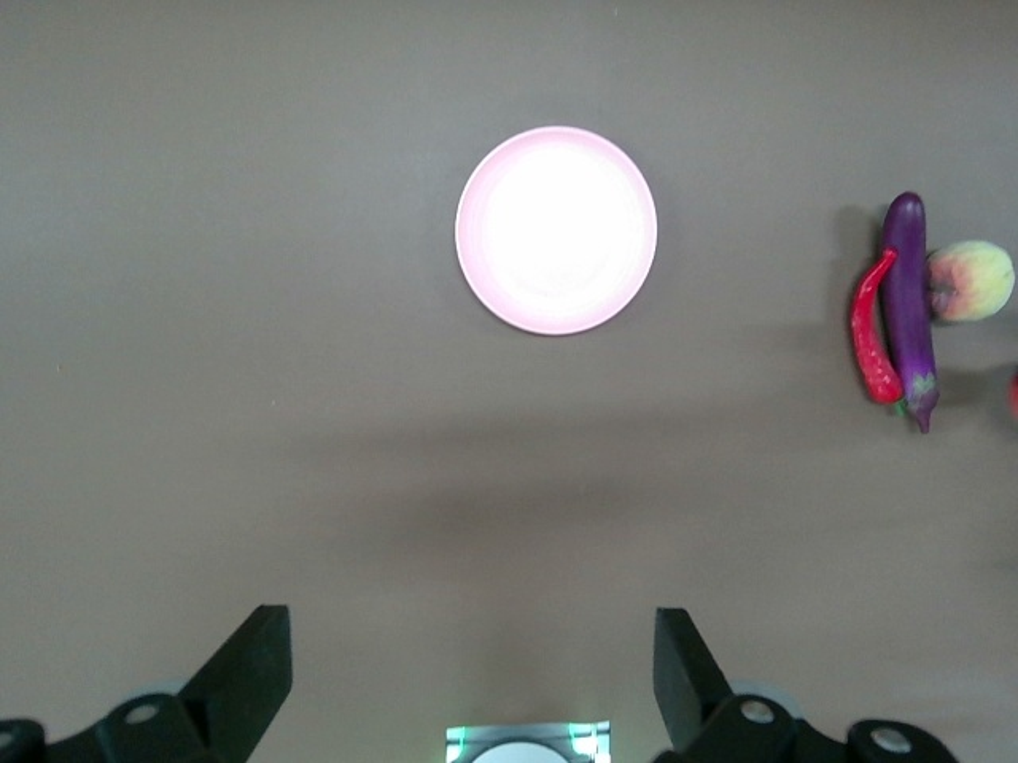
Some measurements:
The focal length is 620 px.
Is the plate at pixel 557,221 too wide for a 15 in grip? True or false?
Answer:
False.
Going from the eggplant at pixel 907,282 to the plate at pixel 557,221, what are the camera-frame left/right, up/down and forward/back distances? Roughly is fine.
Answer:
Left 14 in; up 2 in; forward 0 in.
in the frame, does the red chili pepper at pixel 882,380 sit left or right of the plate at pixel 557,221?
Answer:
Right.
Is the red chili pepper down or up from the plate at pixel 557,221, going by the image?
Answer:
Down.
